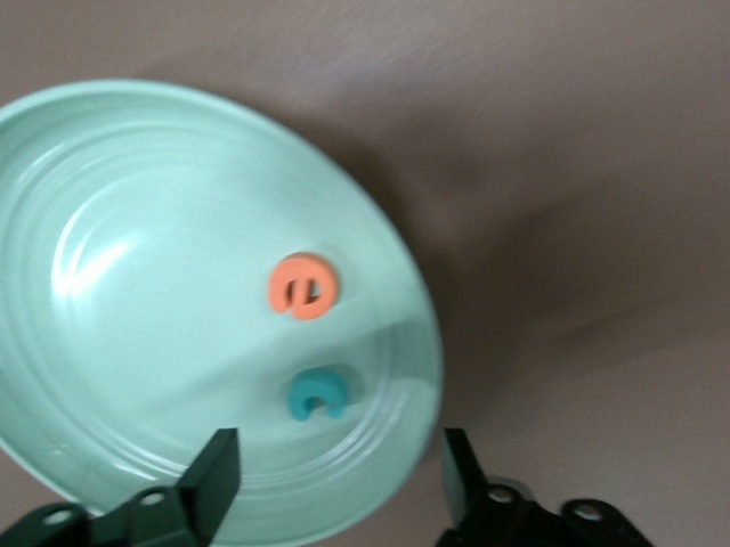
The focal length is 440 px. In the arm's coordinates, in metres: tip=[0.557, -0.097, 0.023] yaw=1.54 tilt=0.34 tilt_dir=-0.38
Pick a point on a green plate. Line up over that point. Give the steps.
Green plate: at (155, 199)
Going straight down, the gripper lands at: (349, 407)
Error right in the image ~ -0.071 m
Error up in the image ~ 0.086 m
Image right, in the arm's axes = (cos(yaw), sin(yaw)) = (cos(1.54), sin(1.54)) = (0.031, 1.000)
Image up, in the arm's axes = (-sin(yaw), cos(yaw)) = (-1.000, 0.031)
Move = error right * image right + error up * image up = -0.071 * (0.031, 1.000) + 0.086 * (-1.000, 0.031) = (-0.088, -0.068) m
Goal = tip + move = (0.557, -0.097) + (-0.088, -0.068) = (0.469, -0.165) m
Distance to move = sqrt((-0.088)**2 + (-0.068)**2) = 0.111 m
Lined up before the move (within 0.02 m)? 0.111 >= 0.02, so no
